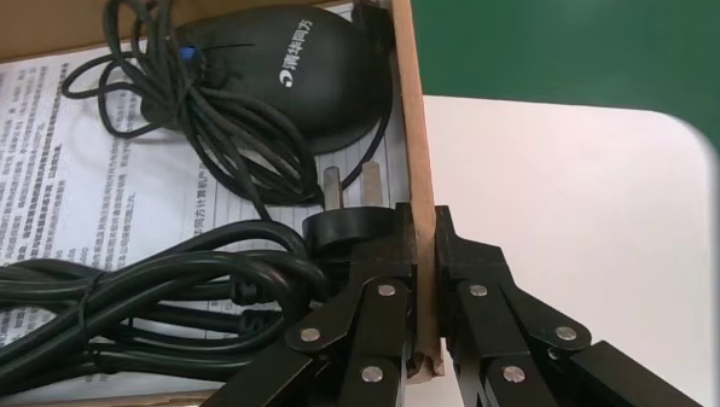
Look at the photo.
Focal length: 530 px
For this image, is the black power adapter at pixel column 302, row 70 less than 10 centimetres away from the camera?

No

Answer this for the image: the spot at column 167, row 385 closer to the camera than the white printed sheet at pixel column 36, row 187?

Yes

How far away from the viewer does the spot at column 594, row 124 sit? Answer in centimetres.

35.8 centimetres

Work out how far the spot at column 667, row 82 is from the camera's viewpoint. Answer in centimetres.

38.4 centimetres

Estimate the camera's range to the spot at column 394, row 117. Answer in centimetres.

21.9 centimetres

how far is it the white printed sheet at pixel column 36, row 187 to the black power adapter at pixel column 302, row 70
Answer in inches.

5.5 inches

